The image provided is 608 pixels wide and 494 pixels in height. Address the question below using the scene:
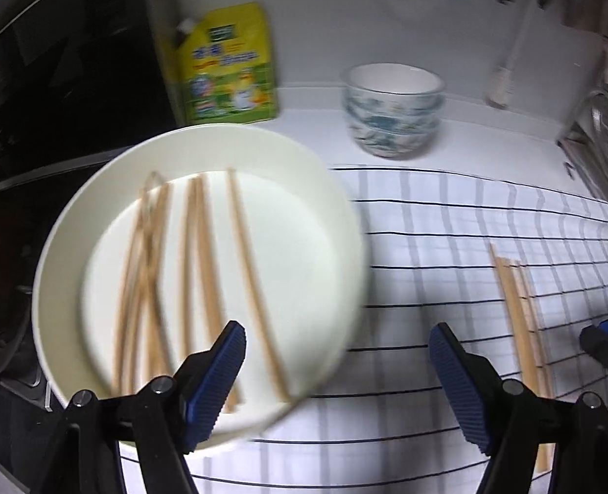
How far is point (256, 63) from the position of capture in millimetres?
350

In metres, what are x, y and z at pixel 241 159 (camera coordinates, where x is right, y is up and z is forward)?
(-0.068, 0.091, 0.304)

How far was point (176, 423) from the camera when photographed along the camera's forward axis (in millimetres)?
65

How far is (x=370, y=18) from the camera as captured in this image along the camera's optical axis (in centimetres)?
30.5

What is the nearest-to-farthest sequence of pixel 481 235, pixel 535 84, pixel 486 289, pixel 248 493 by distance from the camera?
pixel 248 493
pixel 486 289
pixel 481 235
pixel 535 84

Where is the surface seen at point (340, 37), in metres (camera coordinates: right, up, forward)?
(0.041, 0.284, 0.333)

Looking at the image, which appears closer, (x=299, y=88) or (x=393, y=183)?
(x=393, y=183)

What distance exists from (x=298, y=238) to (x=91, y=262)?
22.6cm

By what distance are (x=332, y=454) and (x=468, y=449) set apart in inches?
4.61

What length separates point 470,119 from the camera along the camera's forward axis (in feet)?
1.35

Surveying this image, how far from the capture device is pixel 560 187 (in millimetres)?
347

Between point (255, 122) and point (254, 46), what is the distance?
0.376ft

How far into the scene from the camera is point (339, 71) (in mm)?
379

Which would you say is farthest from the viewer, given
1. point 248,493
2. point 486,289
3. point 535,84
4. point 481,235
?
point 535,84

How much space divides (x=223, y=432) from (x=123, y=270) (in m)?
0.18

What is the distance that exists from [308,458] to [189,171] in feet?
1.00

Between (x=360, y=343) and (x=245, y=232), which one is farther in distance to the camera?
(x=245, y=232)

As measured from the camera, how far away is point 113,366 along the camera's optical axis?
0.21 meters

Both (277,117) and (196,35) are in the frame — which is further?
(277,117)

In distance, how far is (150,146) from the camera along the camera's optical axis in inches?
10.85

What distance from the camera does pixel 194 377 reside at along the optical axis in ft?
0.26

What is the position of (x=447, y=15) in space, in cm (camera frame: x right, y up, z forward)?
(18.4, 31.8, 28.3)

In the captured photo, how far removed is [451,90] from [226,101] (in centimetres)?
34.0
